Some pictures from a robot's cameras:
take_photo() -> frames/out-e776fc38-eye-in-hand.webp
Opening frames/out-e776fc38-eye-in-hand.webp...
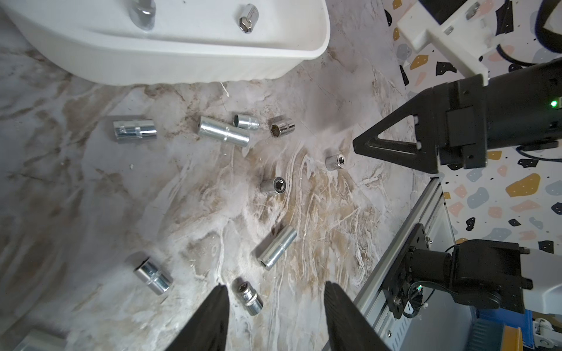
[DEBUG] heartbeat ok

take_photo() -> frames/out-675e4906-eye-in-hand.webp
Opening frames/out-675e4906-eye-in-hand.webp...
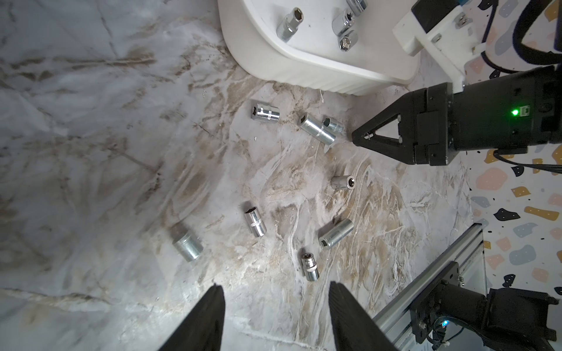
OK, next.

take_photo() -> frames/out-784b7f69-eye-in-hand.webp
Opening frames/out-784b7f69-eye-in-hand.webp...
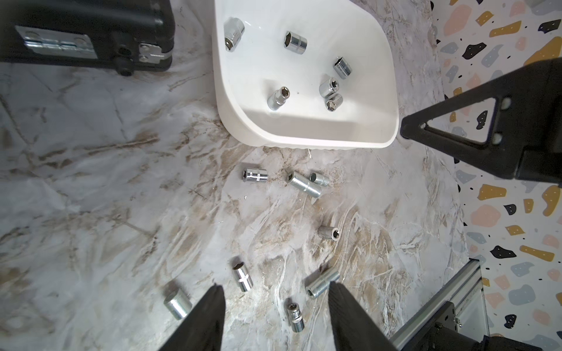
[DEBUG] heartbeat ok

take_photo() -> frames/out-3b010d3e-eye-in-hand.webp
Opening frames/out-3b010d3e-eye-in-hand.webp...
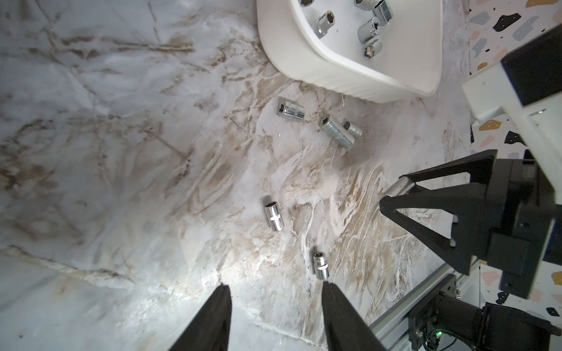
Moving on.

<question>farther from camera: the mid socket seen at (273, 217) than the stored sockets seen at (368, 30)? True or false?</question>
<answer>false</answer>
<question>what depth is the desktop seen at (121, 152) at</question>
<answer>5.3 inches</answer>
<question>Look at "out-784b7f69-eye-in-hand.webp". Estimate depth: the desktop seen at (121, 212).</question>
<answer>6.5 inches</answer>
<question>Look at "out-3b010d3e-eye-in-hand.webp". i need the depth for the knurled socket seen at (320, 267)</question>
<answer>8.6 inches</answer>
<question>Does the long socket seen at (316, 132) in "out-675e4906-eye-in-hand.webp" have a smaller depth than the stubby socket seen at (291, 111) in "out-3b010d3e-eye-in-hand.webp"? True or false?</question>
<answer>false</answer>
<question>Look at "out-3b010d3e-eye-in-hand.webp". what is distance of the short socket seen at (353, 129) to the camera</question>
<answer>9.5 inches</answer>
